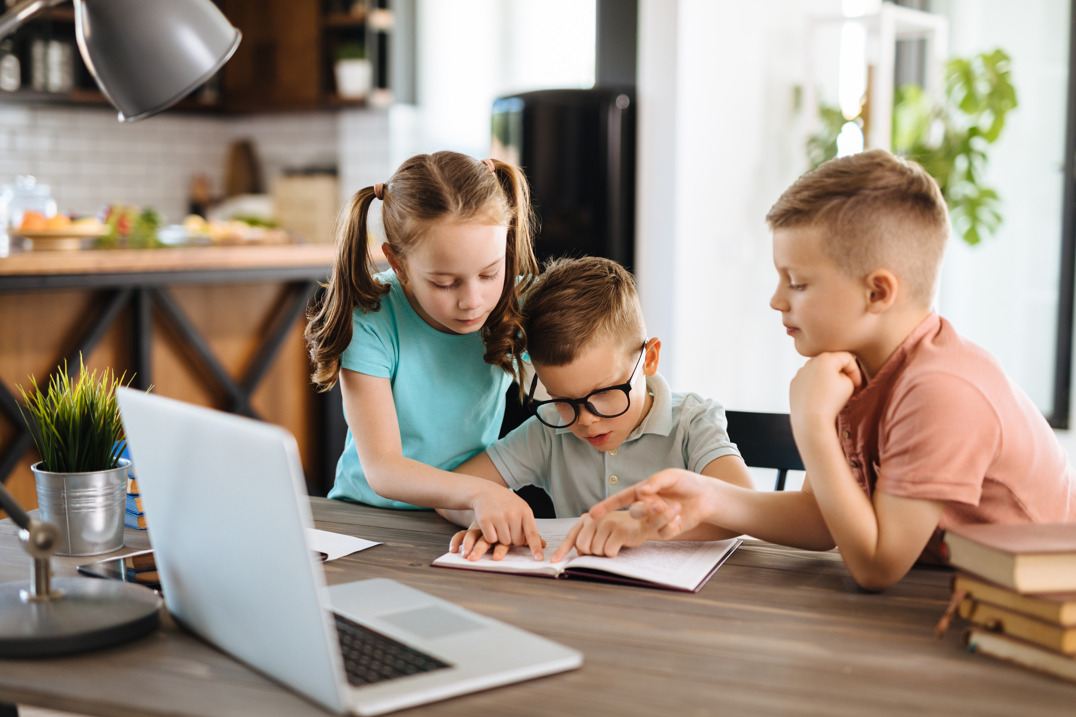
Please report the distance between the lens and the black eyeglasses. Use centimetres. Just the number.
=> 170
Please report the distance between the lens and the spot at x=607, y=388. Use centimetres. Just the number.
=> 169
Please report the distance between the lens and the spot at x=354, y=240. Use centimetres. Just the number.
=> 177
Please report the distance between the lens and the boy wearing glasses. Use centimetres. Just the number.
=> 169
